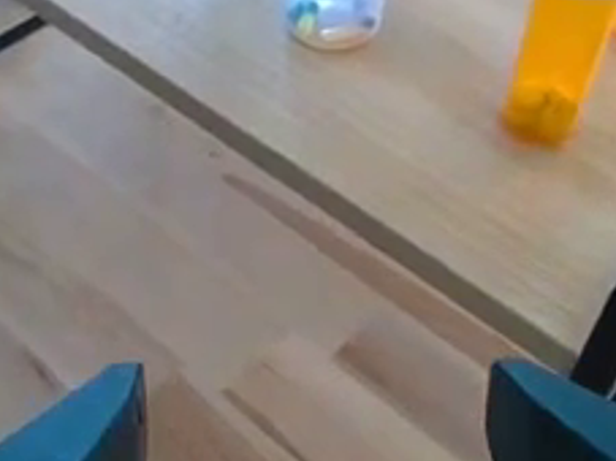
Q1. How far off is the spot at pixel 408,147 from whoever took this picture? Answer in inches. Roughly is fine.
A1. Roughly 11 in from the viewpoint.

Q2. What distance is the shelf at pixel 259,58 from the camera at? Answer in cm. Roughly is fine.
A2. The shelf at pixel 259,58 sits about 30 cm away.

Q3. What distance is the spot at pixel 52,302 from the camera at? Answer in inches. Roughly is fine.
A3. About 16 in.

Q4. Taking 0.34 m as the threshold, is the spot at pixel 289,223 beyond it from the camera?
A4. Yes

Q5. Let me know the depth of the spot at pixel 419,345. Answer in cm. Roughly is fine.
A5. Around 40 cm.

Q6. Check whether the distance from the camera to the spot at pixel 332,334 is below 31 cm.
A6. No

